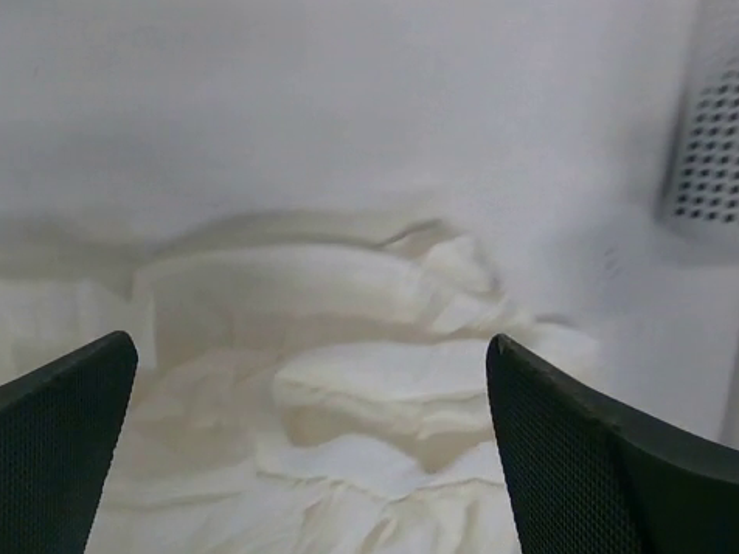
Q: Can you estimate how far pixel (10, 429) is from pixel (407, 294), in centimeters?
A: 23.0 cm
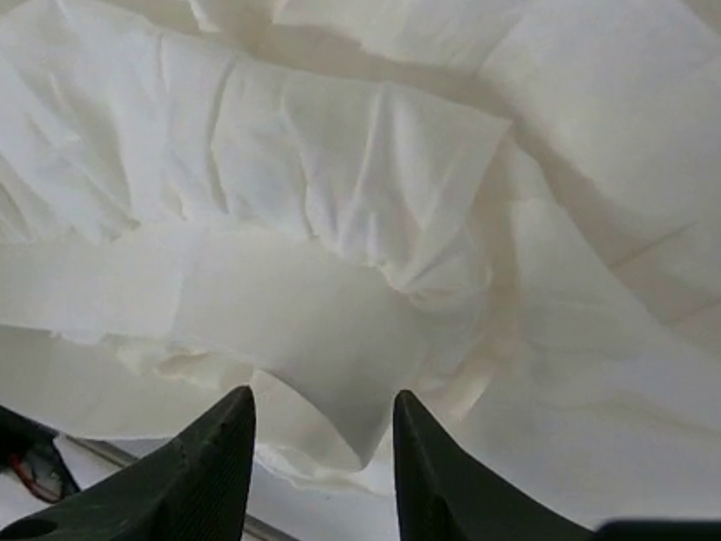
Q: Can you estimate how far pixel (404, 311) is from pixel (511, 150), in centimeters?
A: 4.5 cm
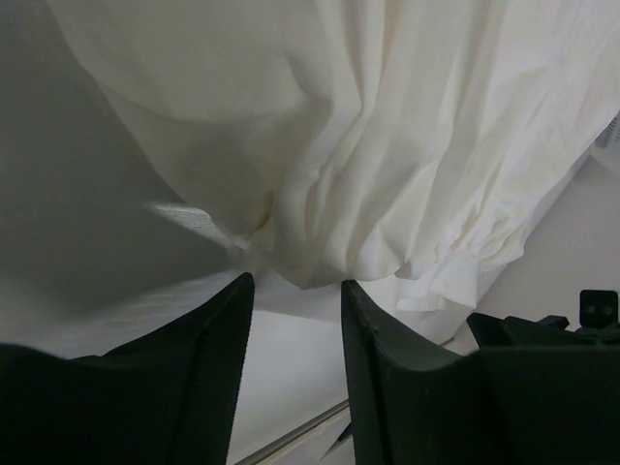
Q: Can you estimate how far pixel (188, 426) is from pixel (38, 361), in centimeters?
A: 4.3 cm
